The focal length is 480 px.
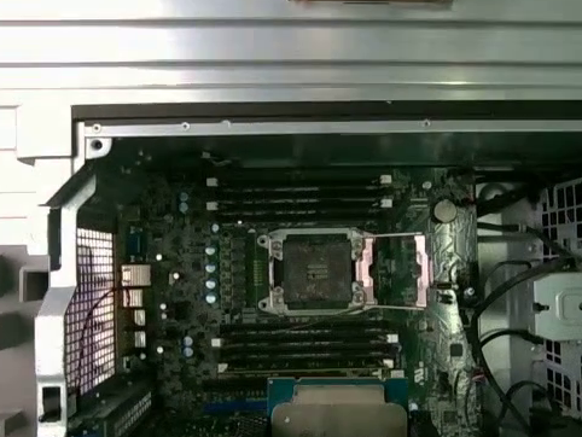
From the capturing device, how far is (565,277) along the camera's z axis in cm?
33.5

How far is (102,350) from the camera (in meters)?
0.35

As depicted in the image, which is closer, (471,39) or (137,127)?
(137,127)

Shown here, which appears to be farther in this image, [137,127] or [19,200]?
[19,200]

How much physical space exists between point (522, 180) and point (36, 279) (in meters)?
0.44

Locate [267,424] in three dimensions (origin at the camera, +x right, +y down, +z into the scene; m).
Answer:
(-0.007, 0.063, 0.144)

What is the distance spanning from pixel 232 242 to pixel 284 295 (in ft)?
0.21

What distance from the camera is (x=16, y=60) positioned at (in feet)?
1.50

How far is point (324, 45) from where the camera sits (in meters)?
0.46

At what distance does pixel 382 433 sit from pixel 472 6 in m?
0.44

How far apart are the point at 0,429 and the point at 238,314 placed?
22.0 centimetres

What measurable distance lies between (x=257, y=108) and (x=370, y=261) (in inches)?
7.30

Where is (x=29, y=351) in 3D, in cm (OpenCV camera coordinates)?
(-23.3, 11.9, 42.7)

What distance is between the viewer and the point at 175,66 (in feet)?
1.50

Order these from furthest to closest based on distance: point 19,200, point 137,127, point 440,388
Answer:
point 19,200
point 440,388
point 137,127

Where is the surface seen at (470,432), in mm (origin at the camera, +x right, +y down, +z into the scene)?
(158, 189, 405)

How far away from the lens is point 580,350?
365mm

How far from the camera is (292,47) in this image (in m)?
0.46

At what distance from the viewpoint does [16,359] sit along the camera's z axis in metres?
0.43

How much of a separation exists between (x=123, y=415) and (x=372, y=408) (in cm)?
25.2

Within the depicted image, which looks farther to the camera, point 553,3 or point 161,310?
point 553,3

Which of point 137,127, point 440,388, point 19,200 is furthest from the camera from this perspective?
point 19,200

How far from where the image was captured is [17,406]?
422 mm
